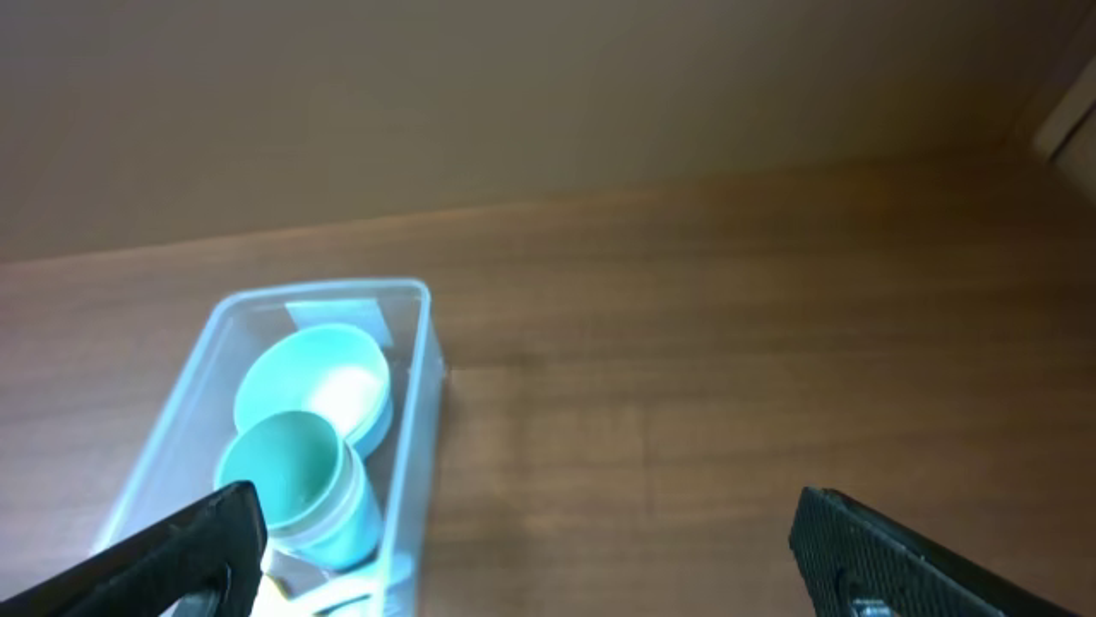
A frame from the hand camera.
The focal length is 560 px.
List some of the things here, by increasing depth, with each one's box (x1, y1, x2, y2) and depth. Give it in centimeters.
- teal cup: [214, 411, 382, 571], 31.9 cm
- clear plastic bin: [94, 279, 445, 615], 38.8 cm

